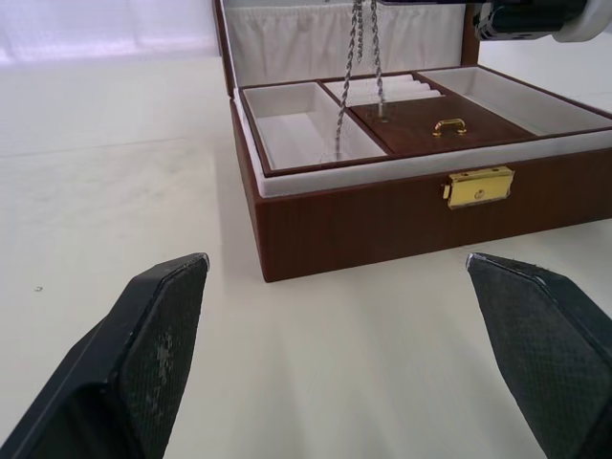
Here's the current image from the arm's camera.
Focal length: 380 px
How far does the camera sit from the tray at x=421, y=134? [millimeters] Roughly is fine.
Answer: about 206mm
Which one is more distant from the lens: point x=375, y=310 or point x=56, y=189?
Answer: point x=56, y=189
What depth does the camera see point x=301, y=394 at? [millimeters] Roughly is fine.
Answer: about 148mm
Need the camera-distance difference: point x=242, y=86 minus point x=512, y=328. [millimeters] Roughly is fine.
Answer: about 216mm
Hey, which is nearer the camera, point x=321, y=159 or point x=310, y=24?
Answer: point x=321, y=159
